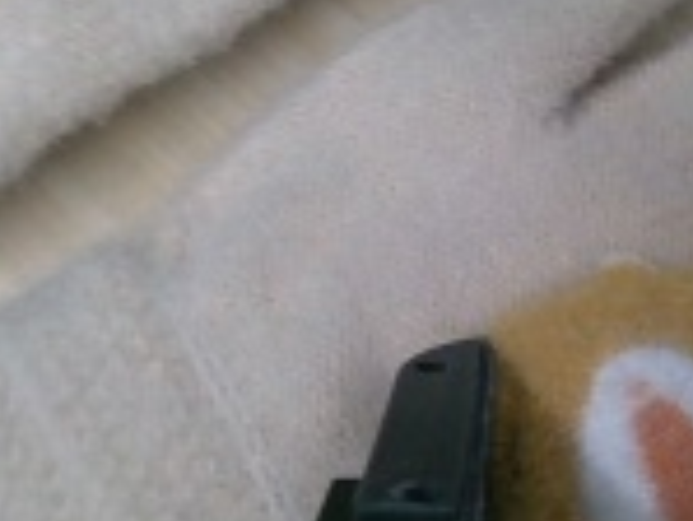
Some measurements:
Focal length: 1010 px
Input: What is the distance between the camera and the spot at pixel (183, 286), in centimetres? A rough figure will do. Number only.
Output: 13
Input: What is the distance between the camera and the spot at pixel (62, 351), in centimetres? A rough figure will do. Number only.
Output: 13
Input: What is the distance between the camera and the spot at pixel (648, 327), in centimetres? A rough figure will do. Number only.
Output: 8
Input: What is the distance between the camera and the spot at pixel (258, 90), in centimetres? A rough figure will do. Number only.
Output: 14
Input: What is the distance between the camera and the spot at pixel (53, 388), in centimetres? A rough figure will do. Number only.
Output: 13
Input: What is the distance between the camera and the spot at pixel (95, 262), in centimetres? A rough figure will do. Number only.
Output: 13
